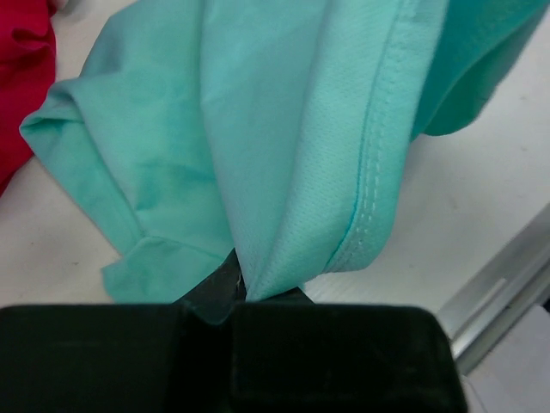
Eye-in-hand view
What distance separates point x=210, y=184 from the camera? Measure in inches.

9in.

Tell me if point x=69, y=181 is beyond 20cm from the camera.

Yes.

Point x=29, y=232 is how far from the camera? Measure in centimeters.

24cm.

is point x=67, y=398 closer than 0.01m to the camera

No.

